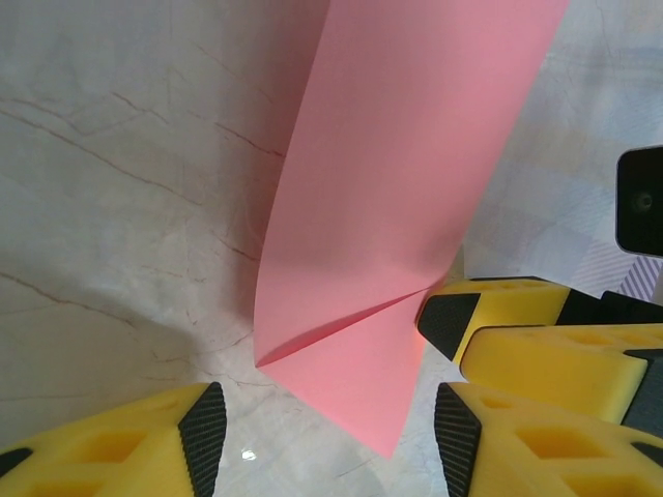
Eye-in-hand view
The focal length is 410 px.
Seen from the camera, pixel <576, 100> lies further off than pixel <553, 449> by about one hundred fifteen millimetres.
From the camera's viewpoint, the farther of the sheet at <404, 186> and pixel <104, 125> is the sheet at <404, 186>.
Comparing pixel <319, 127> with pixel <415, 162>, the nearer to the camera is pixel <319, 127>.
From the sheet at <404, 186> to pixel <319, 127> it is thirty-eight millimetres.
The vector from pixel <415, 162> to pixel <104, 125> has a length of eighty-two millimetres.
